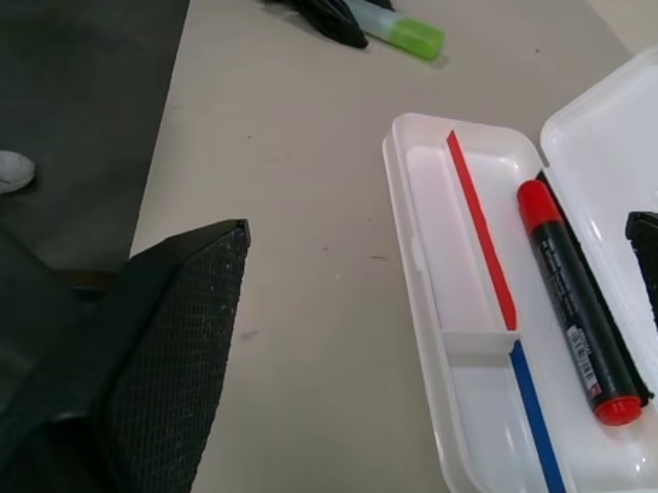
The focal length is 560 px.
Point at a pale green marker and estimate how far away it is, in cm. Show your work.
Pixel: (405, 33)
Endpoints: (349, 8), (441, 48)
Size in the image = √((441 − 349)² + (48 − 8)²) = 100 px
Real size ≈ 6.8 cm
Distance from the camera = focal length × real size ÷ size in the image = 560 × 6.8 ÷ 100 = 38.1 cm
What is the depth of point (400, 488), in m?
0.182
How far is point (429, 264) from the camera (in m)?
0.252
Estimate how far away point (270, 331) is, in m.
0.211
